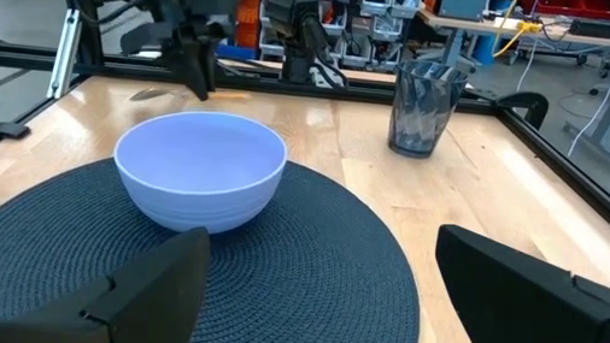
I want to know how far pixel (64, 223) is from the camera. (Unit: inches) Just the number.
13.3

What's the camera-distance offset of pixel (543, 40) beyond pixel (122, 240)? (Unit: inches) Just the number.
73.9

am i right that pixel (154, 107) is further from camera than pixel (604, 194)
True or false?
true

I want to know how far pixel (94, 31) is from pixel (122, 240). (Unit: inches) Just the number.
18.1

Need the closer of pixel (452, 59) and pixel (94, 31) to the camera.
pixel (94, 31)

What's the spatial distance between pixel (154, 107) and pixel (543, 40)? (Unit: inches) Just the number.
91.2

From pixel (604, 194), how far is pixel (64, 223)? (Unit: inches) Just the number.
23.3

